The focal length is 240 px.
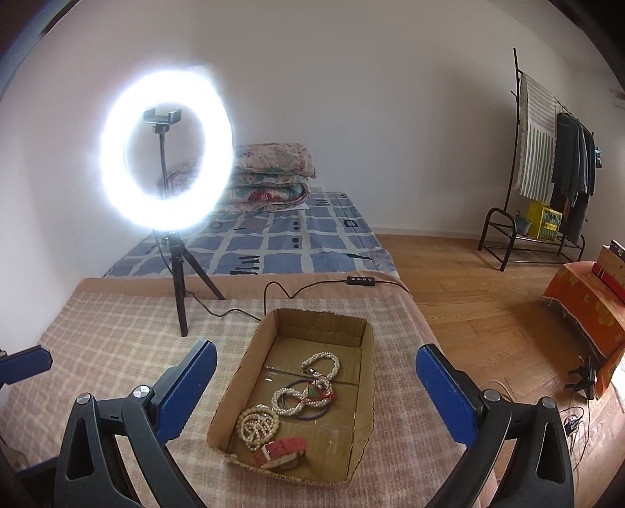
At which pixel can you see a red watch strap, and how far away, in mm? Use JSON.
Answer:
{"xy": [281, 449], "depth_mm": 199}

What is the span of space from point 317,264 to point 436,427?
1.738 ft

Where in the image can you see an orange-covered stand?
[586, 297]

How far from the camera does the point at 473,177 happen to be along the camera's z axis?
4.893ft

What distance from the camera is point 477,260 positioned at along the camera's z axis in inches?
56.35

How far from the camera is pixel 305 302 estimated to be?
0.519 metres

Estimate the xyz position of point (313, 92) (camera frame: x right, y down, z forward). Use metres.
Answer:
(-0.002, -1.134, 1.221)

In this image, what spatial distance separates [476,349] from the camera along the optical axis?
30.49 inches

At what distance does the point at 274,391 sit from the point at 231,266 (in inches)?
17.60

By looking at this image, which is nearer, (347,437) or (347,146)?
(347,437)

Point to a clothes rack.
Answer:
(515,130)

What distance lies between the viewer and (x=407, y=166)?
1485 millimetres

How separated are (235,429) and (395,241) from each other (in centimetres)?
159.0

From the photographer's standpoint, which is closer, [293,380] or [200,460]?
[200,460]

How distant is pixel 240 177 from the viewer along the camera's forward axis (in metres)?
1.041

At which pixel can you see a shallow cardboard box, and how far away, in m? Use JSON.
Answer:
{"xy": [234, 383], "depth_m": 0.277}

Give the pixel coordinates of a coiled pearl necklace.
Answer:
(258, 422)

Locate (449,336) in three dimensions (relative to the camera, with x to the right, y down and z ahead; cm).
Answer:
(55.4, 26.6, 85.4)

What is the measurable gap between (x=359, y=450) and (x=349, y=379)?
0.134 meters

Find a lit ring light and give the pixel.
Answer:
(168,156)

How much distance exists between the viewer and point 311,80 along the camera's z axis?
1.173 m

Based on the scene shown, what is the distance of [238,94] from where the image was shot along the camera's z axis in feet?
3.915

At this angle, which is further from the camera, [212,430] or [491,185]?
[491,185]
